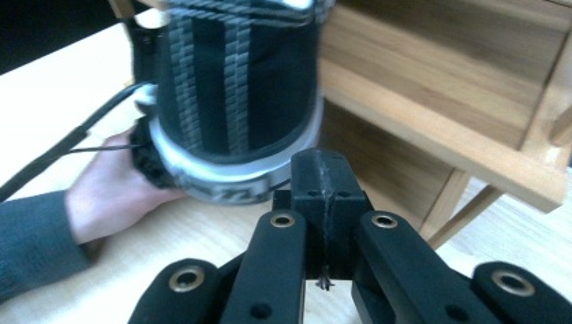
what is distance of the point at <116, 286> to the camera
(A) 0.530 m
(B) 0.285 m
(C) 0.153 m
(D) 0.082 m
(B) 0.285 m
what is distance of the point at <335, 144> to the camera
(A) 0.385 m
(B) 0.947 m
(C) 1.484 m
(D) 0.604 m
(A) 0.385 m
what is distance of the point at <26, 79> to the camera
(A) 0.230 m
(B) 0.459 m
(B) 0.459 m
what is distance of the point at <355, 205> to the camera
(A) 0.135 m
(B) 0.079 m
(B) 0.079 m
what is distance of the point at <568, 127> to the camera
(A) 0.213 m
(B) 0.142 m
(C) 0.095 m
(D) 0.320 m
(B) 0.142 m
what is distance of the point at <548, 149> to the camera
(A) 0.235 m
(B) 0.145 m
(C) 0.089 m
(B) 0.145 m
